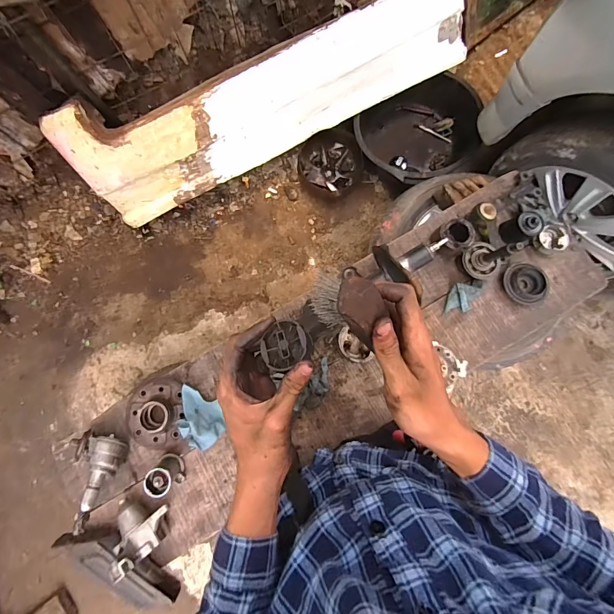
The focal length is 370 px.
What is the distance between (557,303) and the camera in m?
0.89

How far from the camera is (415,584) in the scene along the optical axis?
0.29 meters

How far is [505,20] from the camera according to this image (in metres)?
1.46

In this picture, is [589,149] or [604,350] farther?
[604,350]

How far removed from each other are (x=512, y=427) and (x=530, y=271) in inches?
28.92

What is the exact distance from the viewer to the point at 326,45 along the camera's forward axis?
1066 mm

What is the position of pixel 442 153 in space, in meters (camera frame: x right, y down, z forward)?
(0.524, -0.608, 1.432)

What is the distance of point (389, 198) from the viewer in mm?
1440

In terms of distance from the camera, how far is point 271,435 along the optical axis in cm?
31.9

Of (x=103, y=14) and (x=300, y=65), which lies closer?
(x=103, y=14)

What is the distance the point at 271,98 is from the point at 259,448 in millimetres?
1109

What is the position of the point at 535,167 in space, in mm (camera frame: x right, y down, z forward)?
(680, -426, 1119)

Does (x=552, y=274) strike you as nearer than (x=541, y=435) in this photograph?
Yes

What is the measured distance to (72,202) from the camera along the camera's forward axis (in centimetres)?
130.0

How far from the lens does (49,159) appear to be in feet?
3.95

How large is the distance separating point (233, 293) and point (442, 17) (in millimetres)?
1171

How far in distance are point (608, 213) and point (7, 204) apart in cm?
189.2

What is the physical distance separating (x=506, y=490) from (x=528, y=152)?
3.688 ft

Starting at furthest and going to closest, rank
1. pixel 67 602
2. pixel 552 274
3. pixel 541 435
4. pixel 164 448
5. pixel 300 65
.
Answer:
1. pixel 541 435
2. pixel 67 602
3. pixel 300 65
4. pixel 552 274
5. pixel 164 448

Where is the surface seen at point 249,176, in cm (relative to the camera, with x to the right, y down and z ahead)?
(-22.6, -51.4, 138.9)

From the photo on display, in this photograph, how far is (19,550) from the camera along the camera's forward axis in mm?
1205

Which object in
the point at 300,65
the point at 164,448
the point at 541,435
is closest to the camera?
the point at 164,448

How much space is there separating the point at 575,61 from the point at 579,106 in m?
0.33
